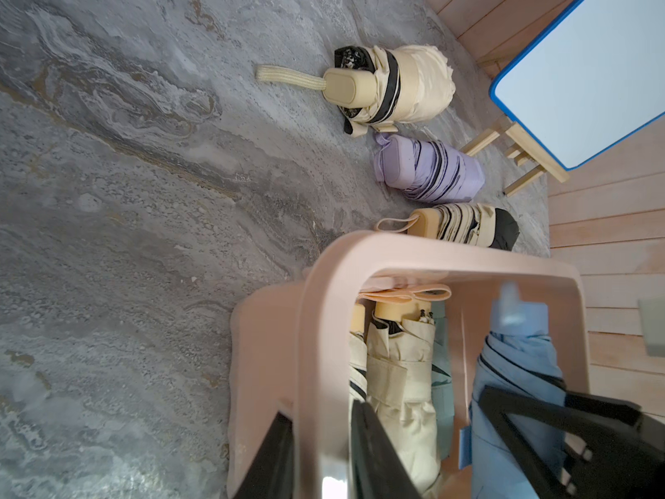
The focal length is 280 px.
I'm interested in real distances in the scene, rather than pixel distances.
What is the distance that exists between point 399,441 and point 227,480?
124mm

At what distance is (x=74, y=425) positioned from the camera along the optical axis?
143 millimetres

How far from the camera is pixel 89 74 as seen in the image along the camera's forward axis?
6.38 inches

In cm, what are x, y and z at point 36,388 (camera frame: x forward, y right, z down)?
(13.5, -15.0, 6.6)

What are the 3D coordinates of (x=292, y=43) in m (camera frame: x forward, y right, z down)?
(0.256, -0.037, -0.174)

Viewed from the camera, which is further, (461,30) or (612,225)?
(612,225)

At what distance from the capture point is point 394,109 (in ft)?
0.911

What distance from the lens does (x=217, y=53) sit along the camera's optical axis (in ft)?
0.693

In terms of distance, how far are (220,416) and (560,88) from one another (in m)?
0.457

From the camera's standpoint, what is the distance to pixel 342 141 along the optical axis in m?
0.283

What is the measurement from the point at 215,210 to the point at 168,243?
38 mm

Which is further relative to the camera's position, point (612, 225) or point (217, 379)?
point (612, 225)

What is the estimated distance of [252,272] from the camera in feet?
0.696

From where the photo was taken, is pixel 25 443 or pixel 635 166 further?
pixel 635 166

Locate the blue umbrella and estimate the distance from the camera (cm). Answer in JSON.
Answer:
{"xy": [511, 371], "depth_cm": 18.8}

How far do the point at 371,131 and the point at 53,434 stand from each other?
33.1 centimetres

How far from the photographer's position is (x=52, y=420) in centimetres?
13.8

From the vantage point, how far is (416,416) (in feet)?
0.695
